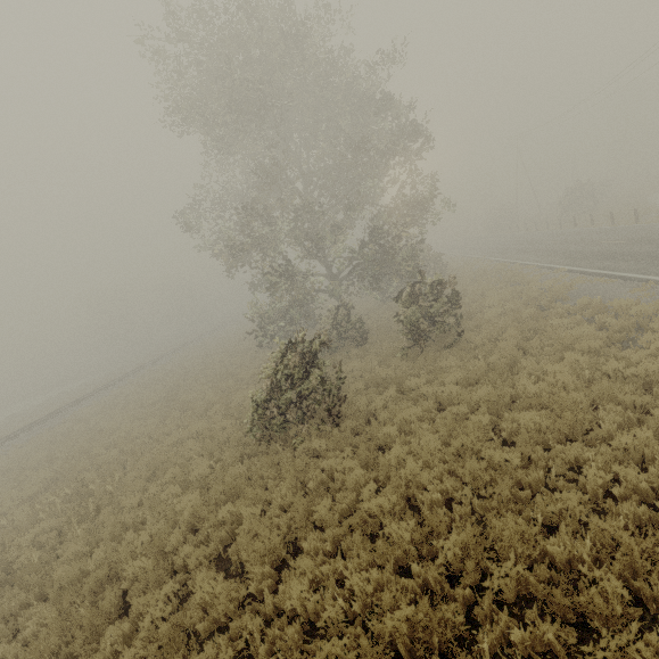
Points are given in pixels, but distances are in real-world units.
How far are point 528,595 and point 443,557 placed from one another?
1.17 metres

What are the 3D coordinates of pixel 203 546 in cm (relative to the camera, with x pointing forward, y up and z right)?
(738, -450, -262)

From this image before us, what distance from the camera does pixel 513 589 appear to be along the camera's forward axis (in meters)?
4.75

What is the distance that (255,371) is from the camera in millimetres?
20174

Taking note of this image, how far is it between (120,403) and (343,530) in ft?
77.5

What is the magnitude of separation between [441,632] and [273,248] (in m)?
18.9

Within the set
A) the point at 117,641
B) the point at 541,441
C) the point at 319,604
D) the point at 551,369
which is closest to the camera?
the point at 319,604

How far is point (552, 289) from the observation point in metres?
15.8

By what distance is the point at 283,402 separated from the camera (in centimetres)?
1145

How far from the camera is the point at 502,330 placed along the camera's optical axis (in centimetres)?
1390

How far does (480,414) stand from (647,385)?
361cm

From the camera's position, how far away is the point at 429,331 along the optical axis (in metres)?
14.9

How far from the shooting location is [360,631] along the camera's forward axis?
4936 mm

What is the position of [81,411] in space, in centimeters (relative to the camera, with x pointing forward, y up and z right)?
(2742, -628, -1886)

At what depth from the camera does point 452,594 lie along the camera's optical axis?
4.99 meters

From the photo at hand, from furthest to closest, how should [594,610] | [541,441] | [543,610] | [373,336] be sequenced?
[373,336], [541,441], [543,610], [594,610]

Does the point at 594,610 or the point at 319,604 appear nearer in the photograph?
the point at 594,610

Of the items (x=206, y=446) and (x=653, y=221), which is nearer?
(x=206, y=446)

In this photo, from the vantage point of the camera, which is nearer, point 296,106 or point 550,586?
point 550,586
